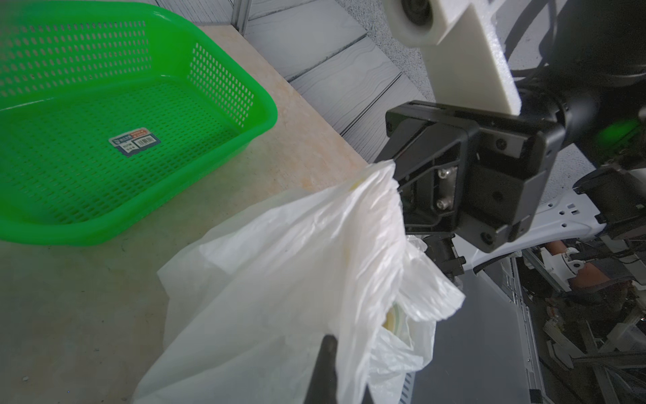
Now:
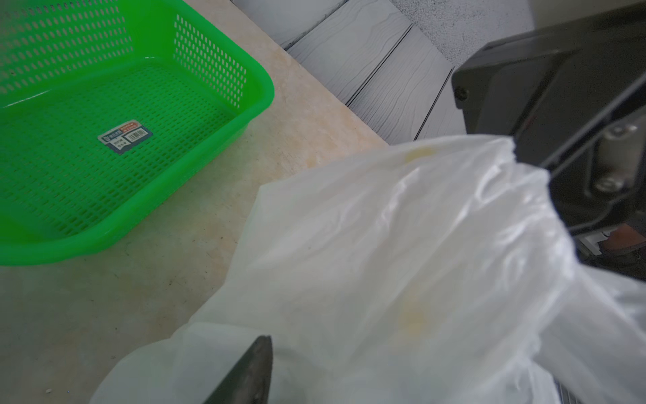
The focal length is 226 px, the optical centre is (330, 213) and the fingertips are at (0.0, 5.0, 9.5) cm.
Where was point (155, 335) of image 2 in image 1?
[142, 331]
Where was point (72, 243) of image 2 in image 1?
[68, 231]
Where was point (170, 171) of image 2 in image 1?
[173, 177]
